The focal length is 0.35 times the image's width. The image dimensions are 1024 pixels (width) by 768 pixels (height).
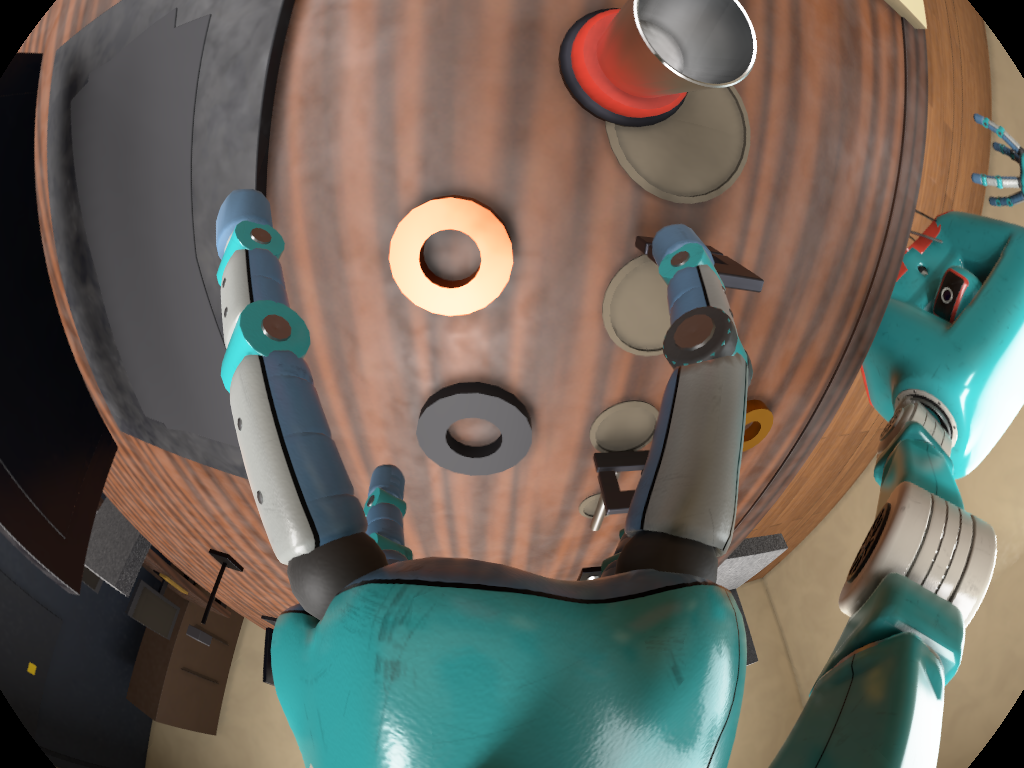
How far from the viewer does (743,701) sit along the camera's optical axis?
195.2 cm

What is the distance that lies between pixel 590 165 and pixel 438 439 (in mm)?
295

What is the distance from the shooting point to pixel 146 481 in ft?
1.62

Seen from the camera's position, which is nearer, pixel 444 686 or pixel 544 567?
pixel 444 686

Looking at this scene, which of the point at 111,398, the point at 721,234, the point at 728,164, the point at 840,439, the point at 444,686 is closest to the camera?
the point at 444,686

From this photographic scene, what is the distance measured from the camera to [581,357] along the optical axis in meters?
0.33

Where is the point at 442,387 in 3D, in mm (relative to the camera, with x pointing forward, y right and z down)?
(351, -69, 3)

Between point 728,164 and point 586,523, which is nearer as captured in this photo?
point 728,164

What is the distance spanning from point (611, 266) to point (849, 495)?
351.7 centimetres

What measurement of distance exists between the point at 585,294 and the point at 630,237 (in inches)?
2.46

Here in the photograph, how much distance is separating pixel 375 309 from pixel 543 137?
0.20m

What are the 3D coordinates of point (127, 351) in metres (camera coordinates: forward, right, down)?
(0.280, -0.514, -0.043)

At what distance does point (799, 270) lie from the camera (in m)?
0.27

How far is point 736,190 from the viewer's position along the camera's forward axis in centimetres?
23.4

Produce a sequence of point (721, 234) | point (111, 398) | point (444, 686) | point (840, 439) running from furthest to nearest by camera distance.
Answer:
point (840, 439), point (111, 398), point (721, 234), point (444, 686)

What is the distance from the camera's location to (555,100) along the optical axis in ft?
0.66

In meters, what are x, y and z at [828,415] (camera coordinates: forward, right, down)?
(0.392, 0.477, 0.047)

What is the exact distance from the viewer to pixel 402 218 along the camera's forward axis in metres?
0.25

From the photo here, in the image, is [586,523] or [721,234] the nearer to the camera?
[721,234]

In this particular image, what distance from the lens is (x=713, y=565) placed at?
1.60 inches

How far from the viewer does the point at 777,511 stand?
80.78 inches

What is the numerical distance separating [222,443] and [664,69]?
0.58m

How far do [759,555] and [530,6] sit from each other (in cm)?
182.9
